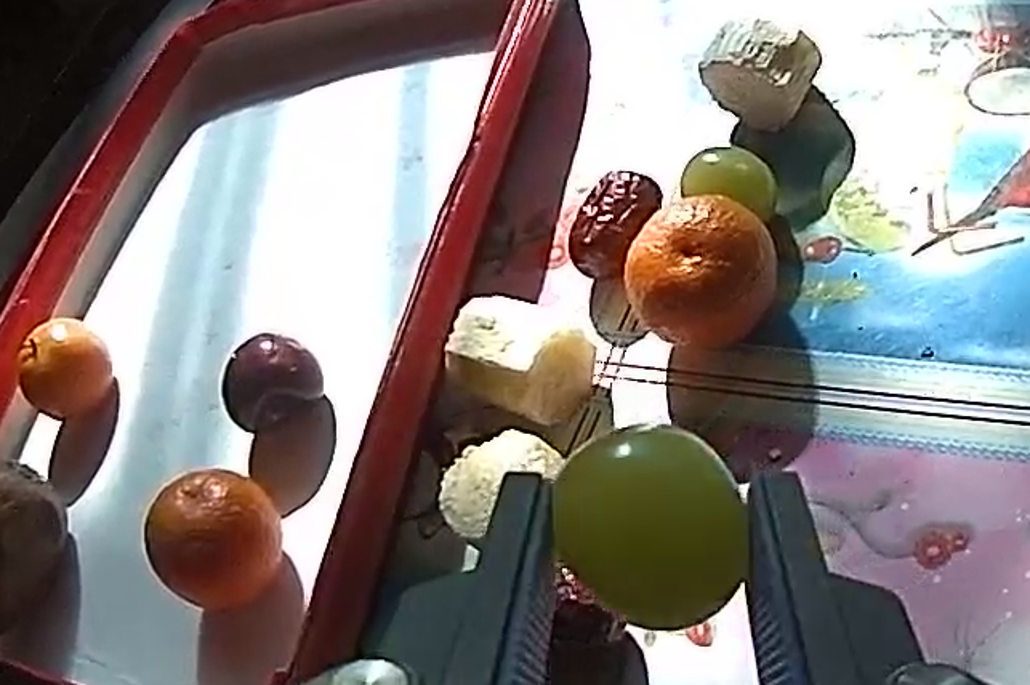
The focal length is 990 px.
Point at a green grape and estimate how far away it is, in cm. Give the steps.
Position in the image: (649, 506)
Edge pixels: (642, 428), (657, 629)
Apparent size = √((657 − 642)² + (629 − 428)²) = 202 px
Actual size ≈ 2.5 cm
Distance = focal length × actual size / apparent size = 990 × 2.5 / 202 = 12.3 cm
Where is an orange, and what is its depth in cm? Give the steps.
Position in the image: (702, 268)
Edge pixels: (655, 331), (750, 213)
Apparent size = √((750 − 655)² + (331 − 213)²) = 151 px
Actual size ≈ 3.5 cm
Distance = focal length × actual size / apparent size = 990 × 3.5 / 151 = 22.9 cm
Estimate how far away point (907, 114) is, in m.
0.27
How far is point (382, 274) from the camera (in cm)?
29.9
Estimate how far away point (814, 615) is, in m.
0.09
